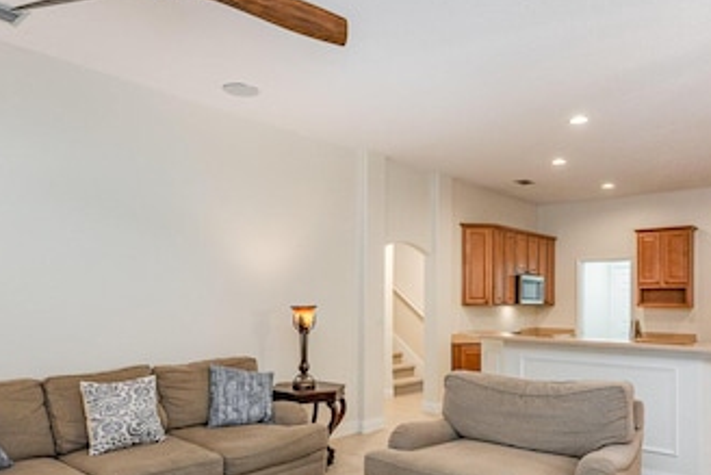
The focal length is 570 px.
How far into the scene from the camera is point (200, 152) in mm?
4787

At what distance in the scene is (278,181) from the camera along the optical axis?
531 centimetres

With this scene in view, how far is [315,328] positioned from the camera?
547cm

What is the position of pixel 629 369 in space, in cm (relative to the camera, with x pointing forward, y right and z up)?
(407, 205, -100)

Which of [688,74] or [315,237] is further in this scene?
[315,237]

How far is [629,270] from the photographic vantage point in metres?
8.42

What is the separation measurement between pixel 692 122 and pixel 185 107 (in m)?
4.12

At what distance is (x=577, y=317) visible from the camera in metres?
8.53

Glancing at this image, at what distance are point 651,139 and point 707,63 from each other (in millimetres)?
1784

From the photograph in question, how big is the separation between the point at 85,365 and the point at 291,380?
1.81 meters

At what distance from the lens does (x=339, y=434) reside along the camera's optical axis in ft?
18.1

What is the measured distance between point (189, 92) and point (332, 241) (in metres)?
1.91

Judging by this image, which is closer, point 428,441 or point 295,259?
point 428,441

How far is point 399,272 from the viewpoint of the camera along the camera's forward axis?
30.9 feet

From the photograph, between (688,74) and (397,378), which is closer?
(688,74)

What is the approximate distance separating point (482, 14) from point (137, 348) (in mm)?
3246

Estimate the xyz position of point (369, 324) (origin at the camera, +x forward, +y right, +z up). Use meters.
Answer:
(5.82, 0.16, -0.91)

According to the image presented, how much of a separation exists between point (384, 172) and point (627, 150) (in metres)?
2.47

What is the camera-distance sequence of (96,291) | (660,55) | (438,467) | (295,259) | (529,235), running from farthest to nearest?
(529,235) → (295,259) → (96,291) → (660,55) → (438,467)

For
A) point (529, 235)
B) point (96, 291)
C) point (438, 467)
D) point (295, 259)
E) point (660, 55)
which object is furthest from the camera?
point (529, 235)

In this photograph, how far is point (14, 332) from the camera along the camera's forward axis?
3.74m

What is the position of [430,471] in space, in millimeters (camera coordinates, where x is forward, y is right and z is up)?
(2946, 407, -1263)

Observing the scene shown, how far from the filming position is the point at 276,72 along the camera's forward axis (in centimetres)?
405
